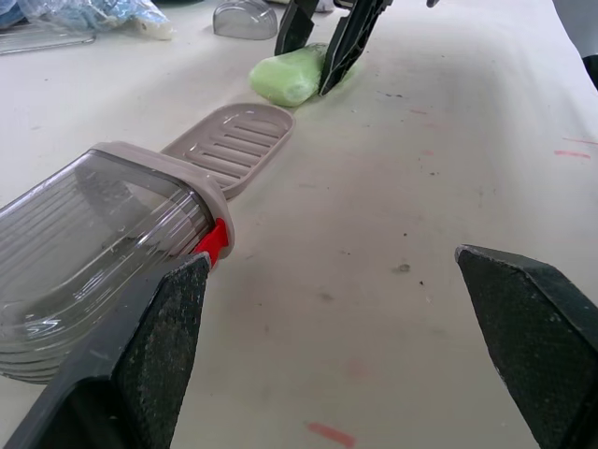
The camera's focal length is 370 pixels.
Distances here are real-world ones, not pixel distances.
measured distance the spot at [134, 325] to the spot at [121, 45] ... 15.7 inches
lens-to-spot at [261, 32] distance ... 15.1 inches
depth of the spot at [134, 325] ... 2.5 inches
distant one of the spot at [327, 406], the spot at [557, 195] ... the spot at [557, 195]
